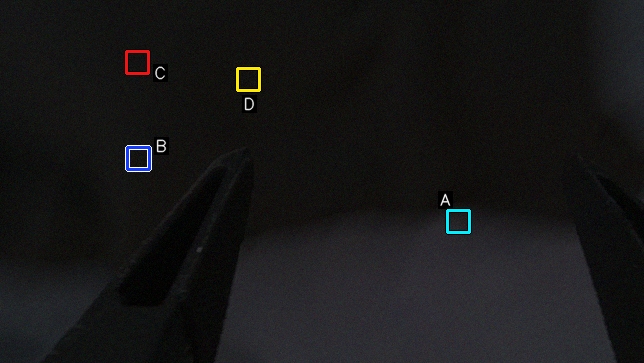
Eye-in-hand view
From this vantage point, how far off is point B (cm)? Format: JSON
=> {"result_cm": 24.7}
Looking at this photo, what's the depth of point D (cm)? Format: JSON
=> {"result_cm": 23.1}
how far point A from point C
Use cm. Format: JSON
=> {"result_cm": 17.6}
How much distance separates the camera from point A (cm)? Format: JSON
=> {"result_cm": 22.8}
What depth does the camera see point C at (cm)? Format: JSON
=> {"result_cm": 23.5}
